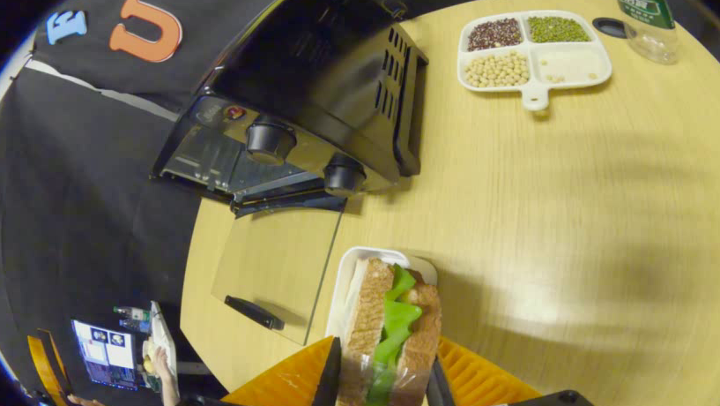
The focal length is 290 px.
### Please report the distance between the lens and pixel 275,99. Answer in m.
About 0.162 m from the camera.

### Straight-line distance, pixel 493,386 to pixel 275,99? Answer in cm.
Around 20.1 cm.

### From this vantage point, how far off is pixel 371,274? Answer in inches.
5.1 in from the camera.

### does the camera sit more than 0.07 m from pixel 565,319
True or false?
true

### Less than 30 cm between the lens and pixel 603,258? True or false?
true

